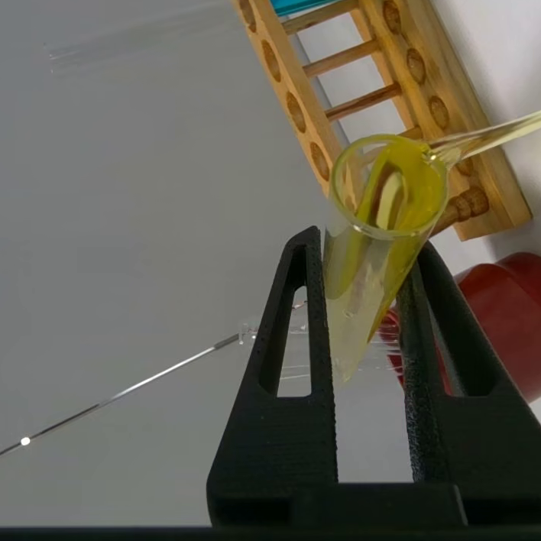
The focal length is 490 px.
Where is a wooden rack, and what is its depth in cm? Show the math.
Position in the image: (429, 89)
Opposite edges: (278, 96), (438, 19)
Span in pixels = sqrt((438 - 278)**2 + (96 - 19)**2) = 178 px
Physical span ~ 9.4 cm
Depth = focal length * physical span / span in pixels = 490 * 9.4 / 178 = 25.9 cm
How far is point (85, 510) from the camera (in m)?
0.424
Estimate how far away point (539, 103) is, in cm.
21.9
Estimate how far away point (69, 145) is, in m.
0.436
